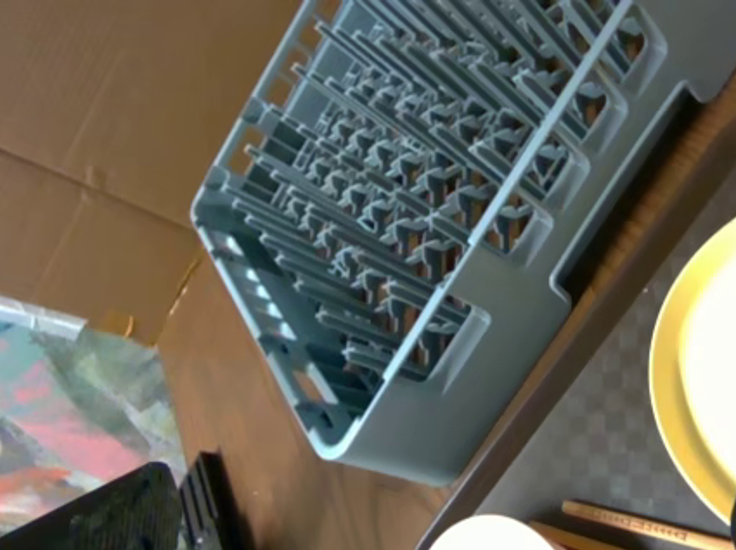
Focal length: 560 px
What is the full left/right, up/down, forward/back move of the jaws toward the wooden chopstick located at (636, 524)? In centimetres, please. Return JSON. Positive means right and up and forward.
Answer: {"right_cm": 10.0, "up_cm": -15.9, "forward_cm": 15.4}
